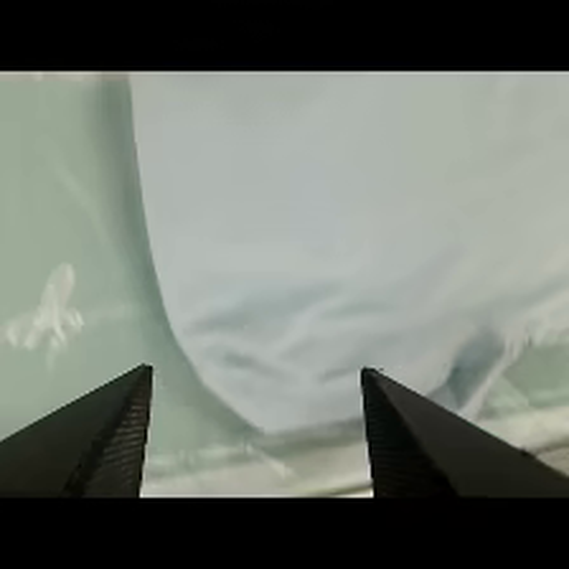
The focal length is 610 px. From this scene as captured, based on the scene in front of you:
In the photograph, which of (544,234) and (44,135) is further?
(544,234)

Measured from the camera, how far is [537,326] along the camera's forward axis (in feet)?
1.256

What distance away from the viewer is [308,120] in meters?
0.247

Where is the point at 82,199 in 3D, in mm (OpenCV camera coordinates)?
(-70, -36, 233)

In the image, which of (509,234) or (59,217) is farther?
(509,234)

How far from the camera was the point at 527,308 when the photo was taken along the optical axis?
14.50 inches

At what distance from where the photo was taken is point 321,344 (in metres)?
0.324

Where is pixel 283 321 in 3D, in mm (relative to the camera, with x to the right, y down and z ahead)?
(9, 13, 304)

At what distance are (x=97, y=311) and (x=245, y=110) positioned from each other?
0.106 metres

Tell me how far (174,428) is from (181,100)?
0.579 feet

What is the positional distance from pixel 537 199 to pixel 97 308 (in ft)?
0.742

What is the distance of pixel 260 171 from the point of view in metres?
0.252

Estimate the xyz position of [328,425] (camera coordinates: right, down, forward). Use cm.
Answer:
(3.9, 8.1, 37.5)

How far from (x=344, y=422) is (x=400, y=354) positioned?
0.060 m

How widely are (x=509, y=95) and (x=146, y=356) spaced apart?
0.204m

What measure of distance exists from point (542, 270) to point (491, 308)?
0.036 meters

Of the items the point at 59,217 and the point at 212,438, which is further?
the point at 212,438

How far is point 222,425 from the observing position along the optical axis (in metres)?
0.340

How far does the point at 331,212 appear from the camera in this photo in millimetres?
276

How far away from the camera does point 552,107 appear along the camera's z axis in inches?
11.23

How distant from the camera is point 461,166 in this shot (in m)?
0.286
